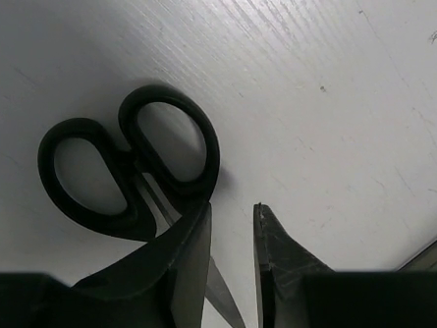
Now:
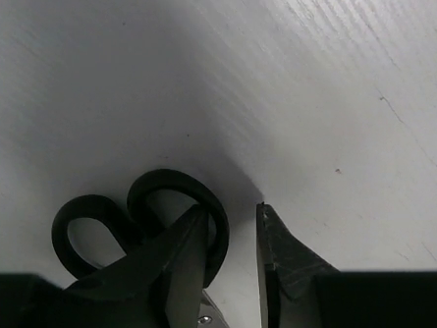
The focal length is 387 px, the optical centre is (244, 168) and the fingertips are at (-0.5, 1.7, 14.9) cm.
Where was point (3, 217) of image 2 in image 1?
out of view
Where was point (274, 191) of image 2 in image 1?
[263, 108]
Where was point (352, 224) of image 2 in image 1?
[335, 147]
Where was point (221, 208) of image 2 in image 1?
[211, 129]
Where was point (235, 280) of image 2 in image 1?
[226, 213]
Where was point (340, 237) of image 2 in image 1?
[325, 162]
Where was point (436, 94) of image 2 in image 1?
[406, 10]
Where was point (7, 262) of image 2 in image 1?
out of view
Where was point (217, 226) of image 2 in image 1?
[207, 148]
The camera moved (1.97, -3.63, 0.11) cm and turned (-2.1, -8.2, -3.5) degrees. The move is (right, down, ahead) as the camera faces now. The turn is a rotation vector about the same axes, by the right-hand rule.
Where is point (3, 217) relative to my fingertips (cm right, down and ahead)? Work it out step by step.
Match in image 1: out of view, so can't triangulate
Depth ≈ 14.0 cm
Right of the camera ≈ -8.9 cm
Down from the camera ≈ 1.8 cm
Offset = (right, down, depth) − fingertips = (-8.9, 1.8, 14.0) − (-0.5, 1.7, 14.9) = (-8.4, 0.1, -0.9) cm
Between the fingers? no
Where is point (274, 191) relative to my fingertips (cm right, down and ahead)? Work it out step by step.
Match in image 1: (263, 108)
Lens distortion: small
Corrected for the turn = (263, 108) rotated by (2.1, 8.2, 3.5) degrees = (324, 95)
Parallax in y = 95 − 191 = -96 px
Pixels from centre = 95 − 168 = -73 px
Depth = (focal length × move down − pixels from centre × move ahead) / parallax = (387 × (-3.63) − (-73) × 0.11) / (-96) = (-1404.81 − (-8.03)) / (-96) = -1396.78 / (-96) = 14.5 cm
Right of the camera = (x − centre x) × depth / focal length = (274 − 244) × 14.5 / 387 = 1.1 cm
Down from the camera = (y − centre y) × depth / focal length = (191 − 168) × 14.5 / 387 = 0.9 cm
Offset = (right, down, depth) − fingertips = (1.1, 0.9, 14.5) − (-0.5, 1.7, 14.9) = (1.6, -0.8, -0.4) cm
Between the fingers? yes
